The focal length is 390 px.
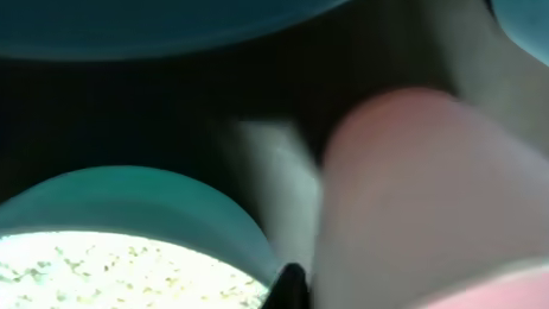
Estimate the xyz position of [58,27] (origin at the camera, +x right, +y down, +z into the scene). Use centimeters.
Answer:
(-3.5, -2.1, 6.6)

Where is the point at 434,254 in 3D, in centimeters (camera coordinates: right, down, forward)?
(2.9, 1.8, 6.8)

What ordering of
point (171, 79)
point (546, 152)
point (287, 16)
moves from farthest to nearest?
point (546, 152), point (171, 79), point (287, 16)

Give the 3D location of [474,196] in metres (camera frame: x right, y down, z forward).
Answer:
(0.044, 0.009, 0.079)

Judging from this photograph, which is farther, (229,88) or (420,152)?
(229,88)

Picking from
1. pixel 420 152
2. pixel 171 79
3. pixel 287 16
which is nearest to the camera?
pixel 287 16

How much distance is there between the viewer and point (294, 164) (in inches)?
5.30

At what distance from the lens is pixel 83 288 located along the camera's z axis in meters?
0.14

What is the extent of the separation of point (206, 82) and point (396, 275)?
0.08m

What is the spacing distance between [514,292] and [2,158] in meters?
0.16

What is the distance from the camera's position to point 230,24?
0.07 meters

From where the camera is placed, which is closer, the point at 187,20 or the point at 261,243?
the point at 187,20

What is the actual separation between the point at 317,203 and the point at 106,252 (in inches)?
2.84

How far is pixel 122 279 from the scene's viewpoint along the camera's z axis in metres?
0.14

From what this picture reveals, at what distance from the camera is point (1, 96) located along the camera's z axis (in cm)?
11.8

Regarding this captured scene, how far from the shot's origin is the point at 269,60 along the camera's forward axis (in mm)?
116

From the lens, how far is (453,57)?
0.12 m

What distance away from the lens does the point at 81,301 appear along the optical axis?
5.44 inches

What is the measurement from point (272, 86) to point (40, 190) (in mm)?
72

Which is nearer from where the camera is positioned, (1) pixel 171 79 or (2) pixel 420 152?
(2) pixel 420 152

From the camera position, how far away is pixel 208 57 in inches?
4.54

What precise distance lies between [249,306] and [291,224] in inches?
1.30
